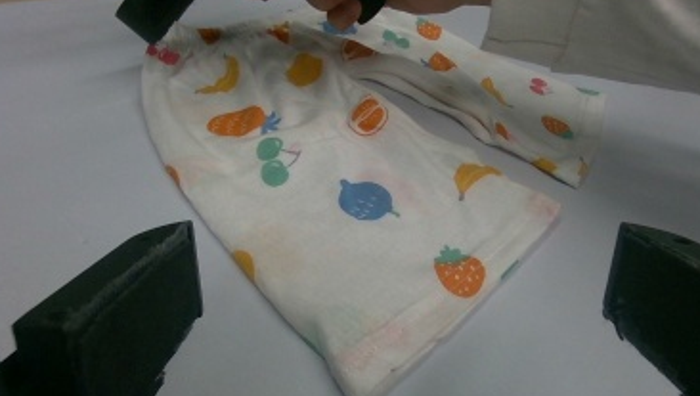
how far apart the spot at (689, 113) and the spot at (35, 52)
Options: 28.6 cm | 15.8 cm | 51.8 cm | 93.6 cm

51.8 cm

Tell me the distance from the viewpoint to the spot at (35, 52).
Options: 206.7 cm | 53.5 cm | 105.1 cm | 27.2 cm

27.2 cm

How far apart are the spot at (400, 349) and the spot at (693, 351) in real space, point to point?
Options: 19.6 cm | 13.9 cm | 27.8 cm | 9.8 cm

9.8 cm

In this image, which is closer: the spot at (400, 349) or the spot at (693, 351)?
Options: the spot at (693, 351) | the spot at (400, 349)

the spot at (693, 351)

